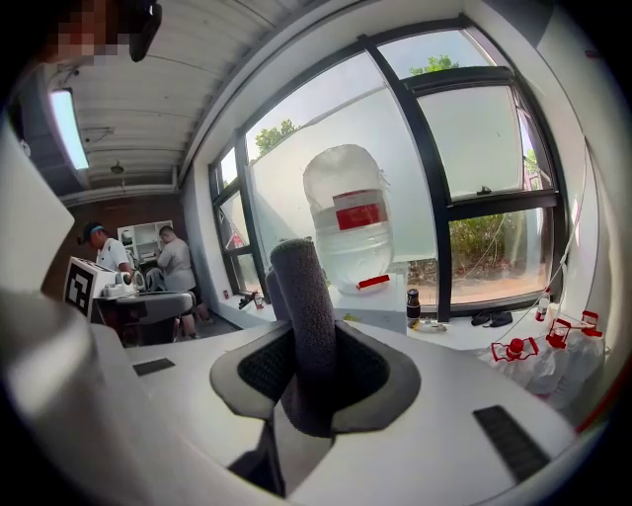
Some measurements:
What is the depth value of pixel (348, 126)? ~0.89 m.
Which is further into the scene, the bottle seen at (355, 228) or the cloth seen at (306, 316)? The bottle.
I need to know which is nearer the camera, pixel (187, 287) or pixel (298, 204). Pixel (298, 204).
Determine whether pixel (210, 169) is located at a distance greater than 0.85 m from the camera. Yep.
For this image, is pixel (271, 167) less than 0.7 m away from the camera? Nope.
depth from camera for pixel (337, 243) ~0.44 m.
